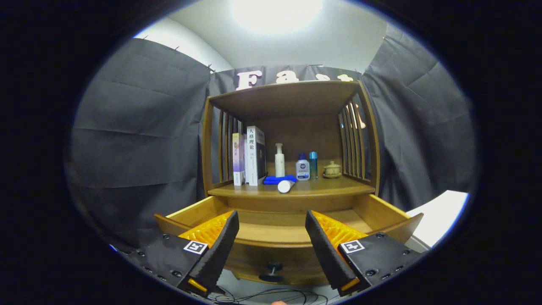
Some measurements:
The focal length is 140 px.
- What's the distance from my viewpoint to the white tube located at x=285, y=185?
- Approximately 39.3 cm.
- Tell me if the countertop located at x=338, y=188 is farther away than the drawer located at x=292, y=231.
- Yes.
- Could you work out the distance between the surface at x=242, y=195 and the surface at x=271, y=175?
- Around 33.3 cm.
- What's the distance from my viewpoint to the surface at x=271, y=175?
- I'd say 72.2 cm.
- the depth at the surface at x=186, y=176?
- I'd estimate 84.4 cm.
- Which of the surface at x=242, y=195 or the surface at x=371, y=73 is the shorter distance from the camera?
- The surface at x=242, y=195.
